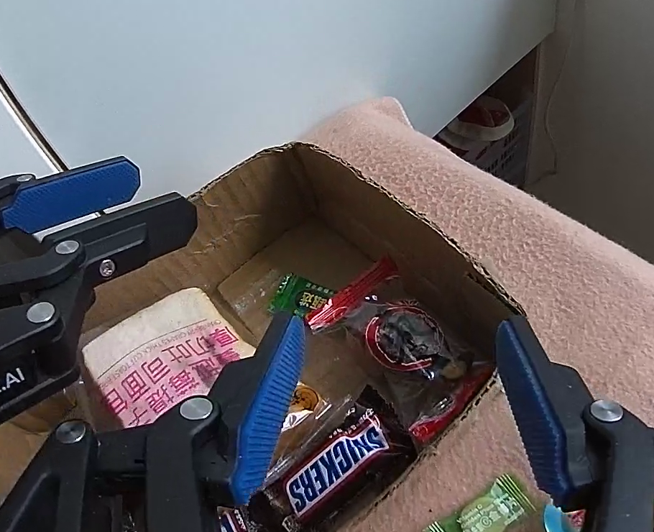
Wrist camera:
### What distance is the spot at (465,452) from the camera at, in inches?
7.3 inches.

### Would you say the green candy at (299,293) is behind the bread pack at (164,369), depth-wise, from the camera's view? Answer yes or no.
Yes.

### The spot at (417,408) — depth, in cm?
17.6 centimetres.

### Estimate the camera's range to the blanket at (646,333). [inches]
7.1 inches.

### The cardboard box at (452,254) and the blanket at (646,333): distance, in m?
0.118 metres.

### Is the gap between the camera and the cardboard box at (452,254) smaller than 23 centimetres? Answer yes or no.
Yes.

